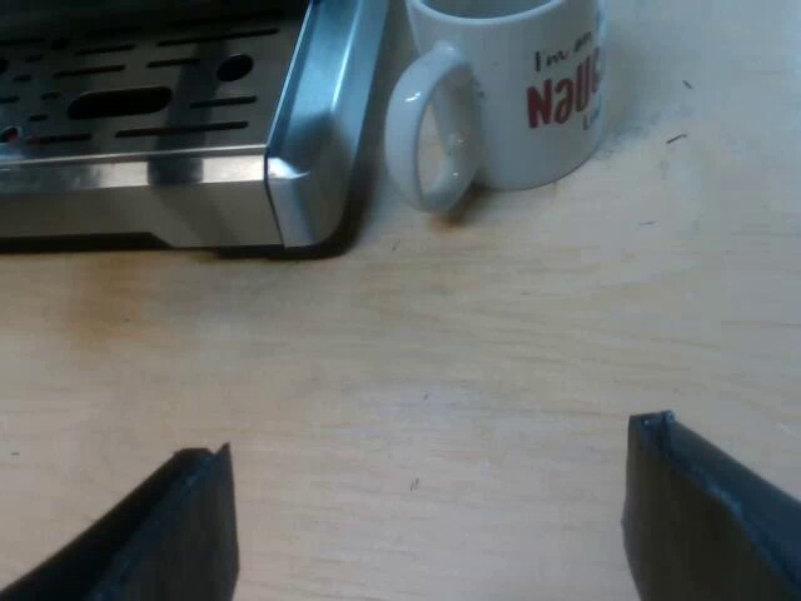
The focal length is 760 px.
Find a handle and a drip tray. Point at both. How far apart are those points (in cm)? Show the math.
Handle: at (443, 63), depth: about 30.2 cm
Drip tray: at (188, 128), depth: about 35.4 cm
Gap in the image plane: about 11.6 cm
Depth gap = 35.4 - 30.2 = 5.2 cm
Straight-line distance = sqrt(gap in the image plane^2 + depth gap^2) = sqrt(11.6^2 + 5.2^2) = 12.7 cm
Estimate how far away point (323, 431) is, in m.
0.32
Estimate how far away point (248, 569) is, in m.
0.29
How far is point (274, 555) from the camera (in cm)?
29.3
